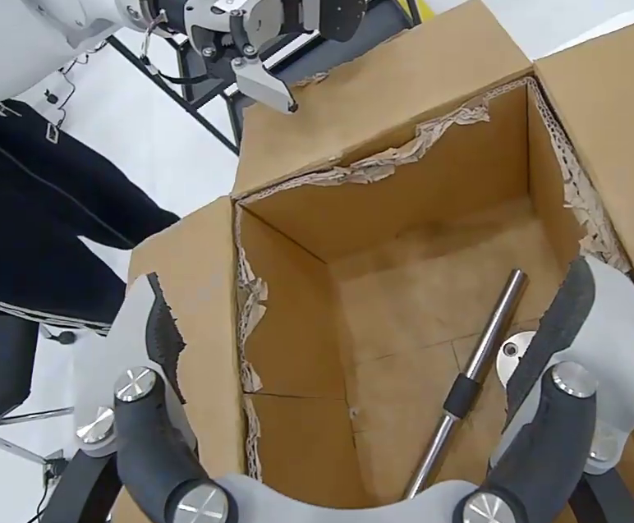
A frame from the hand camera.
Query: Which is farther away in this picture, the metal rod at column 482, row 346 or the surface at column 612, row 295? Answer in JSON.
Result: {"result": "metal rod at column 482, row 346"}
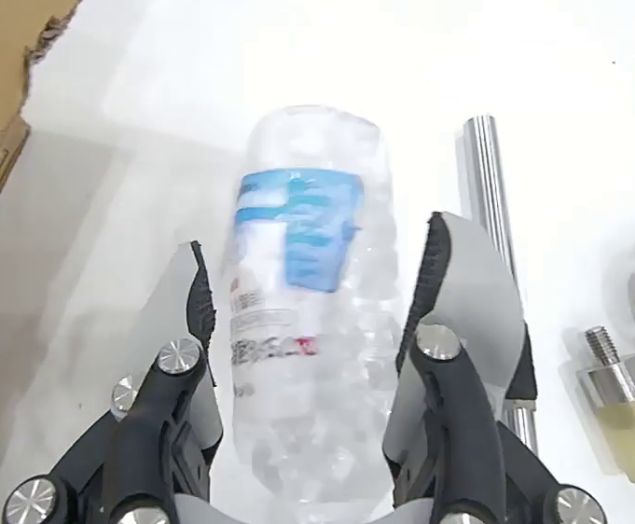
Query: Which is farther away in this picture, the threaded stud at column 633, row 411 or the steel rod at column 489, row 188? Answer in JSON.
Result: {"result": "steel rod"}
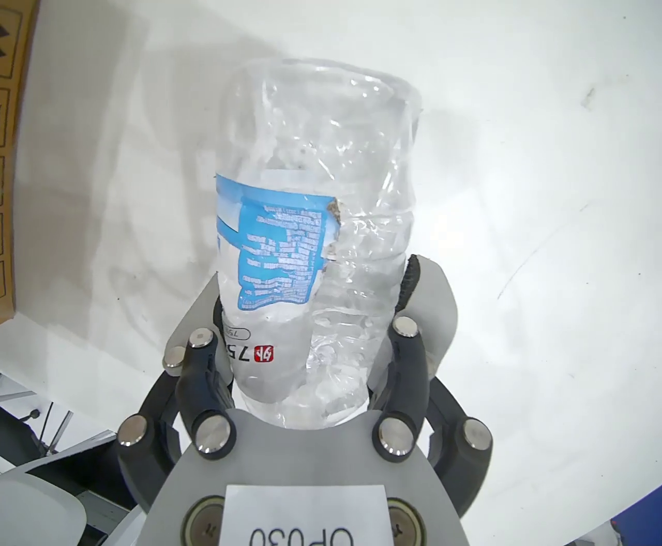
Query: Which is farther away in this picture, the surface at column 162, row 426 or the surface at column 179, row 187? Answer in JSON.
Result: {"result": "surface at column 179, row 187"}
